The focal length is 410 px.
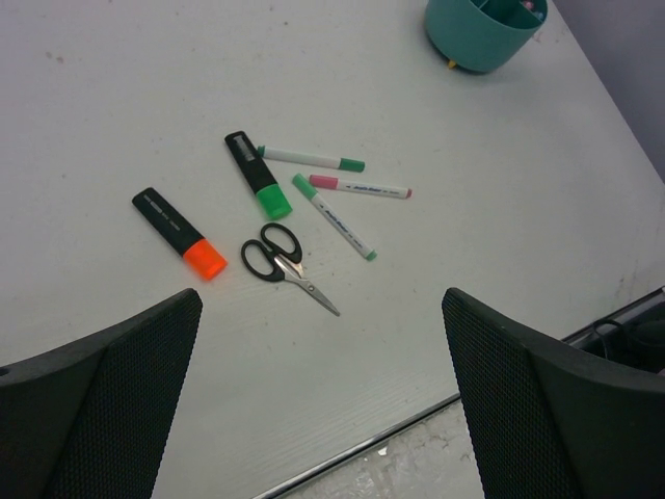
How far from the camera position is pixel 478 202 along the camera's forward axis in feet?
1.679

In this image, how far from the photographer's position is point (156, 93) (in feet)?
1.395

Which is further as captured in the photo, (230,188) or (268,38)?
(268,38)

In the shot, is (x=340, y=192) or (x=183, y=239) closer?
(x=183, y=239)

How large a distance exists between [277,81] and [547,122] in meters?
0.408

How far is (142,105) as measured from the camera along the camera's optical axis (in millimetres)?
416

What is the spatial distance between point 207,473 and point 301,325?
145 millimetres

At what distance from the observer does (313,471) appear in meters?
0.348

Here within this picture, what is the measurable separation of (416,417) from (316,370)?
0.109 meters

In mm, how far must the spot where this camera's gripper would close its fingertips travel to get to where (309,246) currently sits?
274

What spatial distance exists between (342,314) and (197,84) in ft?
0.971

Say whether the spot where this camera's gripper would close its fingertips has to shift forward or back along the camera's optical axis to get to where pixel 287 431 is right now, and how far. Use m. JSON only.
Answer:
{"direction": "forward", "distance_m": 0.207}

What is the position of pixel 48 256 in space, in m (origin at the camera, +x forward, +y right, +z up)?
(0.343, -0.249, -0.003)

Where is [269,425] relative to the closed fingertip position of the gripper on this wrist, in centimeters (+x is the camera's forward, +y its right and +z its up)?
(20.4, -5.2, -12.7)

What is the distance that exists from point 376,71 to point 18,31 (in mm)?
393

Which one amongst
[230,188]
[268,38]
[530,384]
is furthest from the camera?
[268,38]

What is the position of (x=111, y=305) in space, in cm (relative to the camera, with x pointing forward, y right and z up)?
(34.5, -19.5, -4.5)

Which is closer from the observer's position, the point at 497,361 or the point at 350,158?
the point at 497,361

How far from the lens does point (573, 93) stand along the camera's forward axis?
65.4cm

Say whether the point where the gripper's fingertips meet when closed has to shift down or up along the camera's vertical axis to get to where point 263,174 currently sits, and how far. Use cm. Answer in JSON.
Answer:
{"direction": "up", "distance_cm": 10.5}

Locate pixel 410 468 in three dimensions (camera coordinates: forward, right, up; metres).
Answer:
(0.371, 0.066, -0.199)

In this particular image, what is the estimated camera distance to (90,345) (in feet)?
0.313

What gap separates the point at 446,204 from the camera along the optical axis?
49.4cm

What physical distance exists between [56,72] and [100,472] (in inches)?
17.65

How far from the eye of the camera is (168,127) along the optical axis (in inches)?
16.40

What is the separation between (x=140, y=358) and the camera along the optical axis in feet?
0.351

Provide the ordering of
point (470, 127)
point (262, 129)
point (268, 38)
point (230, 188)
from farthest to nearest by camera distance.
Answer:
point (470, 127) > point (268, 38) > point (262, 129) > point (230, 188)
